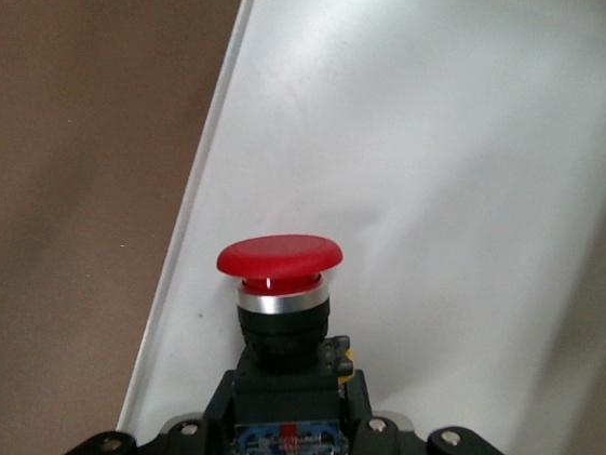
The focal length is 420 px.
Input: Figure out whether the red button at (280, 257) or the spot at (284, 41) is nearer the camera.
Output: red button at (280, 257)
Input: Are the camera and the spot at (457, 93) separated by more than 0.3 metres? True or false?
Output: false
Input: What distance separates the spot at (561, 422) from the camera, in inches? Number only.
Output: 6.5
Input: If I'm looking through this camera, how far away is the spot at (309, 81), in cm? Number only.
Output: 15.0
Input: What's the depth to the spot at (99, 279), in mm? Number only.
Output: 315
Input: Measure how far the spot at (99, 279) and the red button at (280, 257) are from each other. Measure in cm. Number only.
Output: 24.2
